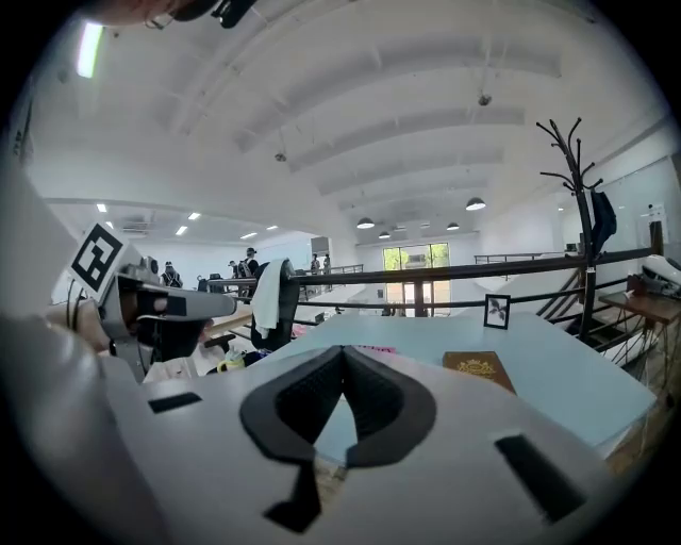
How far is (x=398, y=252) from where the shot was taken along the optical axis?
719.0cm

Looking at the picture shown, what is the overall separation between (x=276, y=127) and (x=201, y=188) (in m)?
1.753

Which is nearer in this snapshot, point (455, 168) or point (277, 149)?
point (277, 149)

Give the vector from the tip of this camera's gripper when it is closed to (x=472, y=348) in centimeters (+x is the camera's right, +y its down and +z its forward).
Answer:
(47.4, 24.3, 34.0)

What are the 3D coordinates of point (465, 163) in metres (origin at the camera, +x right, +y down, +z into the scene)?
(3.336, -2.825, 3.285)

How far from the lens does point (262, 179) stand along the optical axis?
327.9 cm

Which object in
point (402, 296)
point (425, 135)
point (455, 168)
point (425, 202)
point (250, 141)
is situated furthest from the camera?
point (402, 296)

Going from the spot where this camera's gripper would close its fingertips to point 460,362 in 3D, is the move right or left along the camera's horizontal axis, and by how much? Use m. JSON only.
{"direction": "right", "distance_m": 0.325}

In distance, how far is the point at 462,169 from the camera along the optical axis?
11.475ft

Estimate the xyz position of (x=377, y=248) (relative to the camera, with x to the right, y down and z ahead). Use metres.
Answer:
(1.646, -0.885, 7.665)

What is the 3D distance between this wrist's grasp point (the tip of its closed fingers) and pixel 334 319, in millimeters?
908

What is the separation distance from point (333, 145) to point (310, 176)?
52.96 inches

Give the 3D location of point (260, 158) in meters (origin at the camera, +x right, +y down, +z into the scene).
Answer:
(-1.832, -2.390, 2.890)

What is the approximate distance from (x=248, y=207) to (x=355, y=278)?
327.8cm

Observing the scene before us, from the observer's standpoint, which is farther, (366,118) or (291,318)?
(366,118)

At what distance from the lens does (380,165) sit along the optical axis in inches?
152.91

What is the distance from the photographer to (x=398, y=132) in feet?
8.506

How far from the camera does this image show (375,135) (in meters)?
2.773

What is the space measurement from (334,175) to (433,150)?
272.1cm

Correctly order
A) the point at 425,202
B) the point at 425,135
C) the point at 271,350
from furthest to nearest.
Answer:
the point at 425,202
the point at 425,135
the point at 271,350

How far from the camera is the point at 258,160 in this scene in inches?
115.81

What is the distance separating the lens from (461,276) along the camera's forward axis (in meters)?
0.824

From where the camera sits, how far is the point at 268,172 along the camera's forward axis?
10.978ft

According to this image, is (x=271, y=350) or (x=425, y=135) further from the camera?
(x=425, y=135)

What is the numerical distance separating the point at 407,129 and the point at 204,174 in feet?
13.166

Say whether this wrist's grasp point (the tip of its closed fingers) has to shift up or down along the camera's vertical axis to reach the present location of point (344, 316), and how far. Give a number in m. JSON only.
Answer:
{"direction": "down", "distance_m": 0.273}

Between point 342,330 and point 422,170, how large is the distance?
474.7 cm
